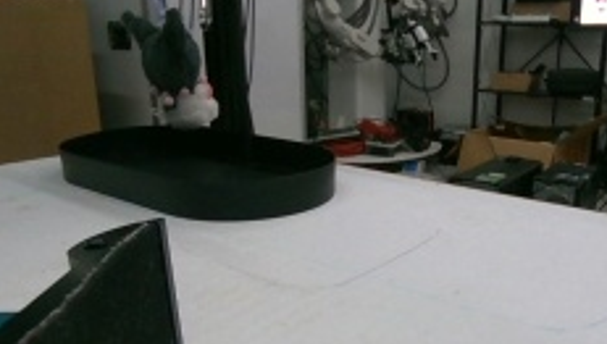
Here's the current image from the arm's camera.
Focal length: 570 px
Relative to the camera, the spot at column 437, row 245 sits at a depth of 36.4cm.
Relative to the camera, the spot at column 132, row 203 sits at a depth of 48.2cm.
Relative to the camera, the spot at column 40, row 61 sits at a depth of 184.7cm.
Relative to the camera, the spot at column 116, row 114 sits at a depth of 241.3cm.
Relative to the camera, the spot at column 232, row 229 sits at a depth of 41.2cm.
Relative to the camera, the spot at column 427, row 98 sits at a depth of 356.6cm.
